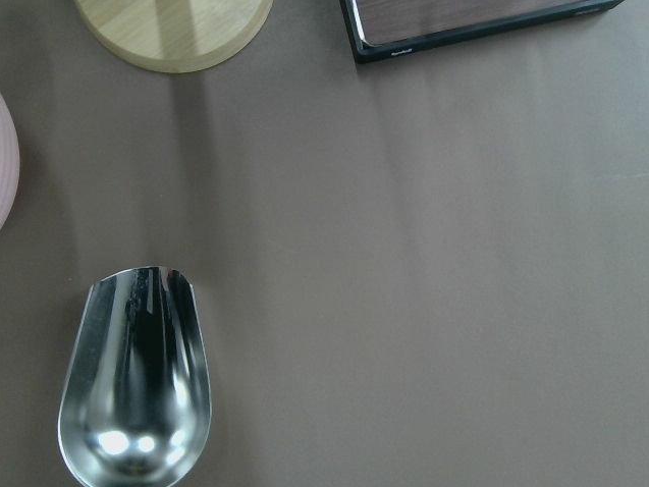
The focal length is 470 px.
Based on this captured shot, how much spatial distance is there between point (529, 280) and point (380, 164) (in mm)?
142

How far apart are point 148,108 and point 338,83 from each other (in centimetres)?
14.3

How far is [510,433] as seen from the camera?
0.35 metres

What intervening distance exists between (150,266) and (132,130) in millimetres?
101

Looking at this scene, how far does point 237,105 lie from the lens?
0.35 m

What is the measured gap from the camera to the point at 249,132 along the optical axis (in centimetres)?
35.2

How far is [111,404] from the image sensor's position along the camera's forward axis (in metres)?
0.31

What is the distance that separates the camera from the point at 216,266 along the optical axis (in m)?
0.35

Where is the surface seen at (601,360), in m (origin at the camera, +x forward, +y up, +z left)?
(0.354, -0.088, -0.209)

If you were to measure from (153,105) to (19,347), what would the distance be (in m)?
0.20

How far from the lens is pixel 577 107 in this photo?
1.187 feet

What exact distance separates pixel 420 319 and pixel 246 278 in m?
0.13

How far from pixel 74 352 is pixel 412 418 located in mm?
242

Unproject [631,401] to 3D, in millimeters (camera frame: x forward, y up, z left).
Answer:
(354, -120, -232)

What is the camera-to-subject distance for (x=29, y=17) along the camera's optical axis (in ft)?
1.15

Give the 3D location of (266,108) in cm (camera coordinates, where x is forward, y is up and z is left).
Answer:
(35.3, 10.1, 4.4)

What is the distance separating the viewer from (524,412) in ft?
1.15

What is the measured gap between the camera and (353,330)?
349 millimetres
